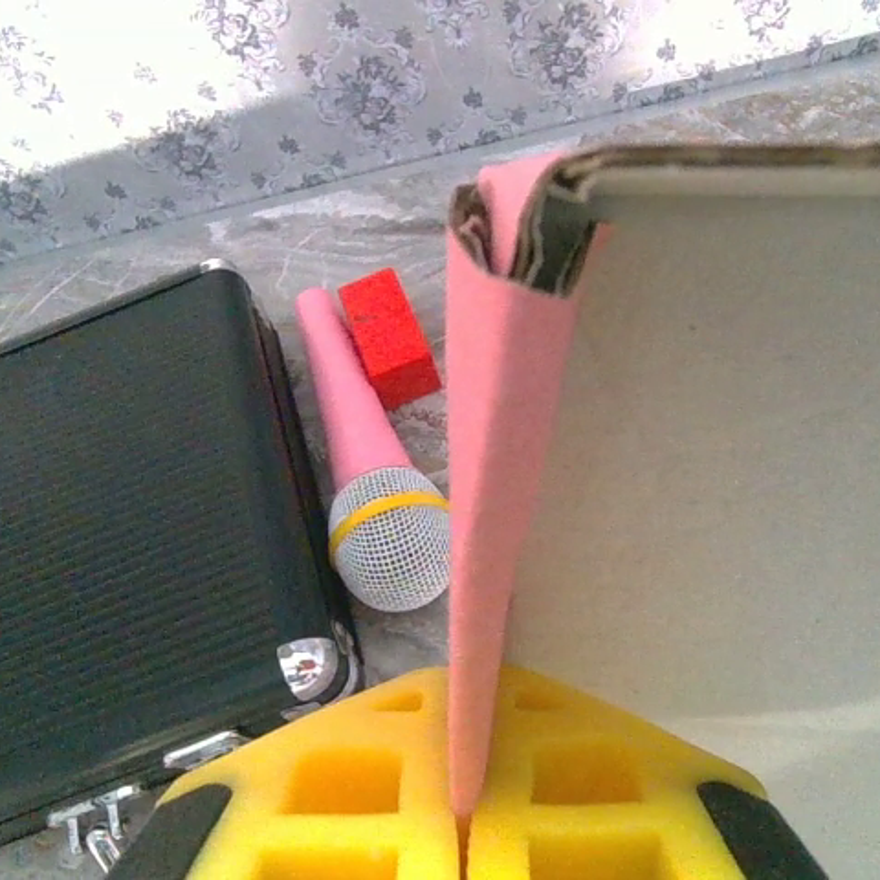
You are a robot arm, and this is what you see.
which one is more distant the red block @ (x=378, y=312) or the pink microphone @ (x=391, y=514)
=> red block
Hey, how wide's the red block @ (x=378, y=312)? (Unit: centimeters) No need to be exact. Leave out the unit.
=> 3
